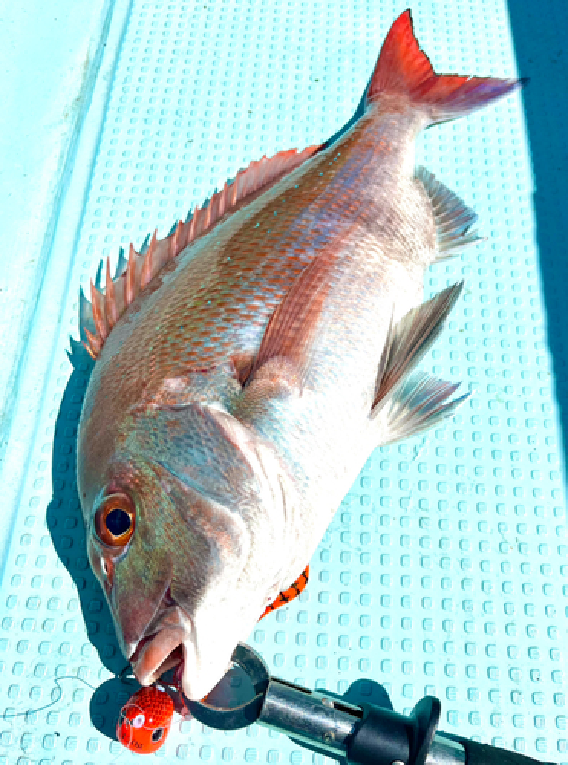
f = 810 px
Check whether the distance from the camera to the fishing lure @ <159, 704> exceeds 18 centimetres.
Yes

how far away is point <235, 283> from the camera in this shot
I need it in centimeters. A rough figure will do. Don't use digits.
Thirty-nine centimetres

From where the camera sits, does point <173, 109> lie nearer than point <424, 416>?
No

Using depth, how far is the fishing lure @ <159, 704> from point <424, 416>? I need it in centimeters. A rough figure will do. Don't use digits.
Twenty centimetres

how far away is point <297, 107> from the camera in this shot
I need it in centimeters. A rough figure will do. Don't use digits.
Fifty-six centimetres

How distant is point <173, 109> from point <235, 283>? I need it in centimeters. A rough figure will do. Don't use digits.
Twenty-three centimetres

